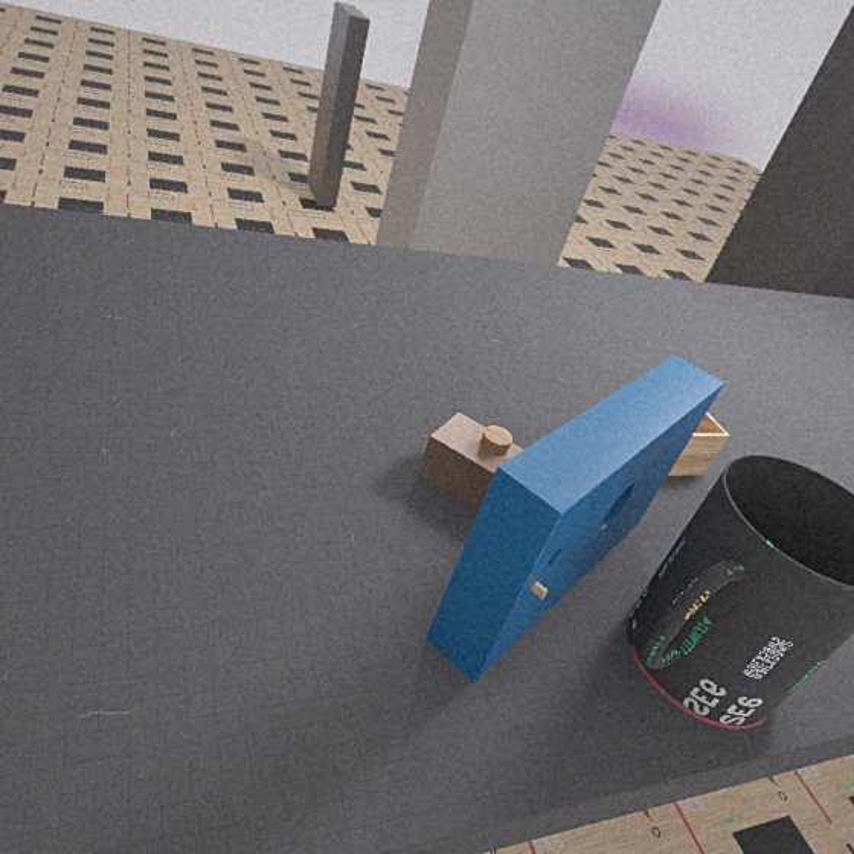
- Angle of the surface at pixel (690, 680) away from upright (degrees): 0
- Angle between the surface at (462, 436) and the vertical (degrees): 90
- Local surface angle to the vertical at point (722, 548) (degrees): 0
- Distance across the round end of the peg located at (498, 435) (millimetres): 21
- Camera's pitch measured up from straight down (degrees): 55
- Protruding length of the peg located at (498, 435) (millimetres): 11
